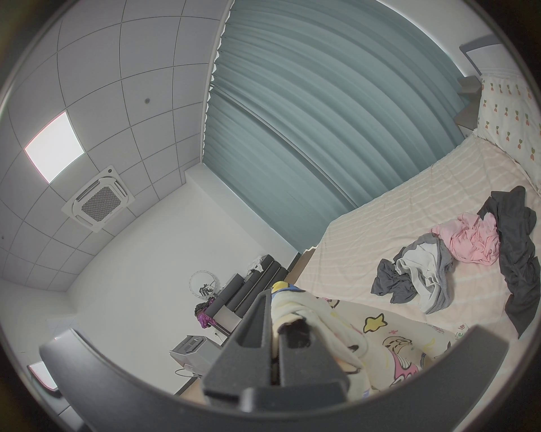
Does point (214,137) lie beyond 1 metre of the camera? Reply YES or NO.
YES
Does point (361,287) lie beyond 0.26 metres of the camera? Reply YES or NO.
YES
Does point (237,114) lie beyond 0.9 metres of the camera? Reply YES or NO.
YES
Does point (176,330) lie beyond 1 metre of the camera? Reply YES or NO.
YES
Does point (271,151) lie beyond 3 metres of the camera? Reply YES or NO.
NO
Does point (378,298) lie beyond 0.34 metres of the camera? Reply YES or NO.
YES
